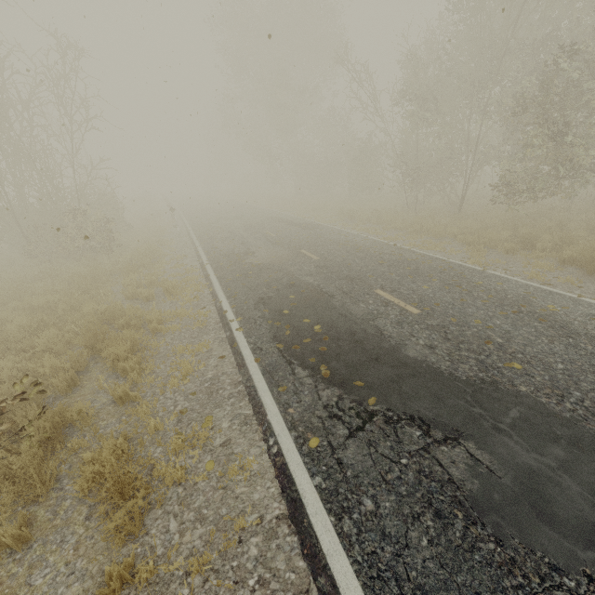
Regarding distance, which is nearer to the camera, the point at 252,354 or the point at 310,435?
the point at 310,435

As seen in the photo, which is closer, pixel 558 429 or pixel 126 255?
pixel 558 429

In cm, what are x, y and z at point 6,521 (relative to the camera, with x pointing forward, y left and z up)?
(334, 327, -251)

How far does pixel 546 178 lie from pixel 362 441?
12829 mm

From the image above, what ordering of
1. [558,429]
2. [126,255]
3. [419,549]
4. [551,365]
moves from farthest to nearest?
[126,255] > [551,365] > [558,429] > [419,549]

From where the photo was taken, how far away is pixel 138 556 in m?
2.90

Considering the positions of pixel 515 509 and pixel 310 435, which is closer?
pixel 515 509

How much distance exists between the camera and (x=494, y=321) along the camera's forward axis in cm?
580

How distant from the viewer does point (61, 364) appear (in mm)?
5465

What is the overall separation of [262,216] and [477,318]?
18351mm

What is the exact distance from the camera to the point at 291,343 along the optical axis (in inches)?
228

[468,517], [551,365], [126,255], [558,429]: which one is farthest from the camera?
[126,255]

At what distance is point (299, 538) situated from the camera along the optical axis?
287 cm

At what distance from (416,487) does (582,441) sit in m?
2.00

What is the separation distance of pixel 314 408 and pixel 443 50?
20267 mm

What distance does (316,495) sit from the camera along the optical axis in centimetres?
313

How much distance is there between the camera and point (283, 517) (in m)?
3.07

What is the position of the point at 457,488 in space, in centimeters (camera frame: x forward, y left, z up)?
(301, -162, -193)

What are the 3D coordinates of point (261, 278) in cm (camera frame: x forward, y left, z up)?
(937, 113, 60)

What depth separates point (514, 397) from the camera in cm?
398

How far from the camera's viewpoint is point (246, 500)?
329cm

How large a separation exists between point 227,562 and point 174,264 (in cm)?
1156
